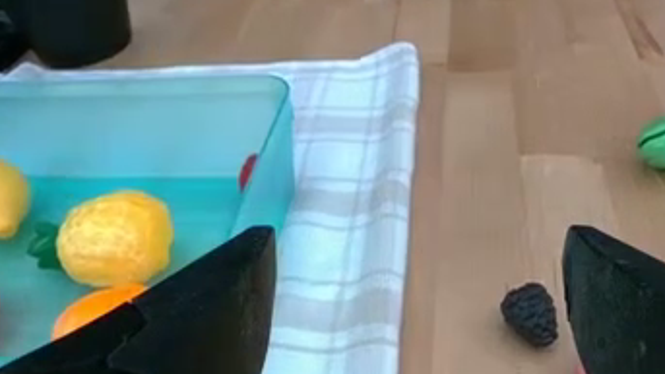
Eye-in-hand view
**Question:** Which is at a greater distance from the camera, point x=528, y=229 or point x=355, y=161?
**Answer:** point x=355, y=161

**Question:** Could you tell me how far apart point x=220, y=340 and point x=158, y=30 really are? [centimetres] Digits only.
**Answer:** 54.1

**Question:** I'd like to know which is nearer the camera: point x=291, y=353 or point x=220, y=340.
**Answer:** point x=220, y=340

